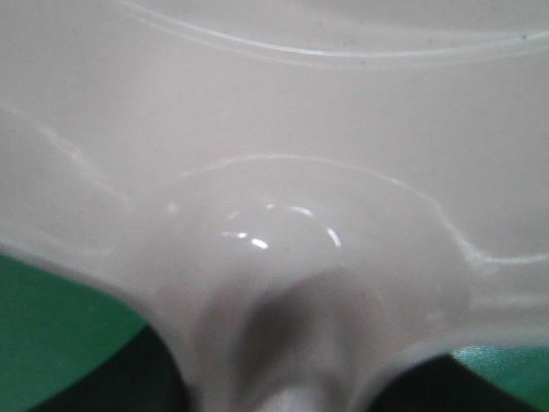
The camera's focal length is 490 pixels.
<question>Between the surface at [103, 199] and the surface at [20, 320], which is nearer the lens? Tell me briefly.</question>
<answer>The surface at [103, 199].</answer>
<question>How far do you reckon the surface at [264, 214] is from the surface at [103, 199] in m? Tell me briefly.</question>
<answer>Looks like 0.036 m.</answer>
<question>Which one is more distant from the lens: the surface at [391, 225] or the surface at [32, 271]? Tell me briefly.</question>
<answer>My answer is the surface at [32, 271].</answer>
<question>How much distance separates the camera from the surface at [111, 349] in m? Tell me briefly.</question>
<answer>About 0.216 m.</answer>
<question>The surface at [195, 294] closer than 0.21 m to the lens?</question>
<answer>yes</answer>
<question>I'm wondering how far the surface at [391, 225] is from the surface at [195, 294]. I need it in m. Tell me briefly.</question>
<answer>I get 0.045 m.</answer>
